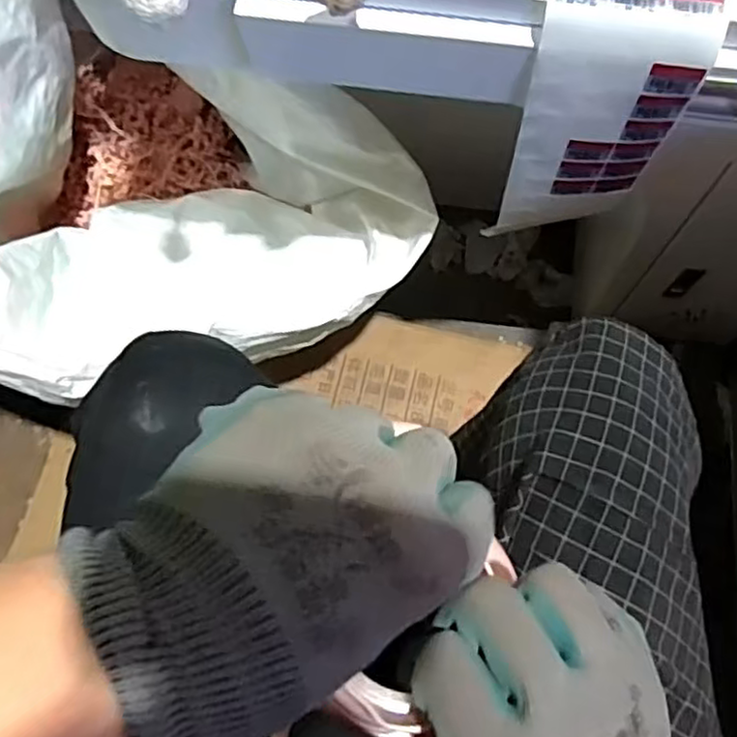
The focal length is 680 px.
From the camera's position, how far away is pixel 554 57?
1.342 feet

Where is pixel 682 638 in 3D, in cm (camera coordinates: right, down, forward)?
(17.7, 15.0, 38.1)

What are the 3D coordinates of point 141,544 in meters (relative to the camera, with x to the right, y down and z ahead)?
(-0.062, 0.048, 0.205)

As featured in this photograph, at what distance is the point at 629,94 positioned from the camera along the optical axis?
0.42 m

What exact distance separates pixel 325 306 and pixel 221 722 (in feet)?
1.66

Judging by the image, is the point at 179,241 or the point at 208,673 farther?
the point at 179,241

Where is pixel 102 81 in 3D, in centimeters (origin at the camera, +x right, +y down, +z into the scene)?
(-40.0, -43.7, 104.6)

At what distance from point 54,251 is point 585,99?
0.60m

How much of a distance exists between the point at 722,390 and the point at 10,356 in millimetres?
822

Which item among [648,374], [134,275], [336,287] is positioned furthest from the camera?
[134,275]

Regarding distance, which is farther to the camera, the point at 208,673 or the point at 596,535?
the point at 596,535

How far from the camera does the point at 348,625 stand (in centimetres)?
19.6

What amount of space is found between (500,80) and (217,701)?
40.0 cm

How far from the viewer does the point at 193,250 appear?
0.78 metres

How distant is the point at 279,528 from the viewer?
7.80 inches

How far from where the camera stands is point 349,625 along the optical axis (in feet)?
0.64

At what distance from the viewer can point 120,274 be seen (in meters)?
0.77

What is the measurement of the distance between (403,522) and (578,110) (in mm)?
360

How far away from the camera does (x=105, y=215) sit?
803 mm

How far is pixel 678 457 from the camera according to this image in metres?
0.41

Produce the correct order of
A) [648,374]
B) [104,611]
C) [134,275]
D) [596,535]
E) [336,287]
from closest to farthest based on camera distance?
[104,611], [596,535], [648,374], [336,287], [134,275]

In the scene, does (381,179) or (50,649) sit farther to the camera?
(381,179)

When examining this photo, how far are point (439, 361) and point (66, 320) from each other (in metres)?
0.44
